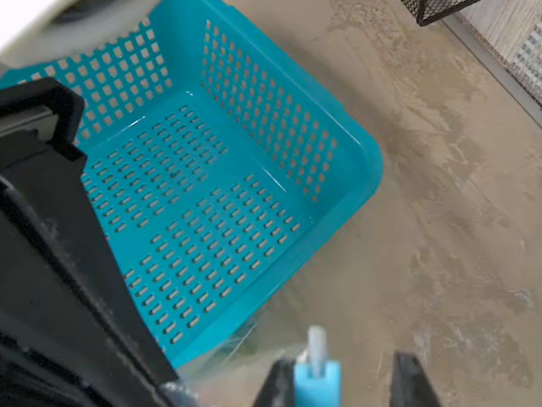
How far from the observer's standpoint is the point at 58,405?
14.0 cm

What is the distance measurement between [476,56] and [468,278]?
0.270 m

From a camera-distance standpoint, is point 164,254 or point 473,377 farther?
point 164,254

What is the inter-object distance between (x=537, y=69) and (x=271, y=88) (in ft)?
1.054

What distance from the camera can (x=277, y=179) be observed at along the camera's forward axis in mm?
457

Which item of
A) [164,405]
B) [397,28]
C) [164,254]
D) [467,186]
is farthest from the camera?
[397,28]

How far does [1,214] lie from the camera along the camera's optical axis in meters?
0.126

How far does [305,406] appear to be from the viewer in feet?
0.305

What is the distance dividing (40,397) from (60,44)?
0.088 meters

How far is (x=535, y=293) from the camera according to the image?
41.3 cm

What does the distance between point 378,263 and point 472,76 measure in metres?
0.242

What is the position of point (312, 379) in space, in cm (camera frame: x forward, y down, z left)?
(9.4, 2.9, -0.8)

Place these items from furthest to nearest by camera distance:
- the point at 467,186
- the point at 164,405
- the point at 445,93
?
the point at 445,93, the point at 467,186, the point at 164,405

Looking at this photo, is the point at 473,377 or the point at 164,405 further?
the point at 473,377

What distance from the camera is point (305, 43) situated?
535 mm

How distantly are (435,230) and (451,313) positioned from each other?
68 millimetres

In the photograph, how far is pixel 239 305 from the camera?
12.04 inches

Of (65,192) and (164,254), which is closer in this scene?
(65,192)

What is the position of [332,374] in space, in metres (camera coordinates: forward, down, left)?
(0.096, 0.029, -0.012)

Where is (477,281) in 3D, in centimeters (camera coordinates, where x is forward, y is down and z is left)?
(41.8, 6.2, -18.0)

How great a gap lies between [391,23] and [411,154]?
0.175 meters

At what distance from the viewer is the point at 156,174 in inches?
18.18

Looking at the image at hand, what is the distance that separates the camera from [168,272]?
42.3 cm
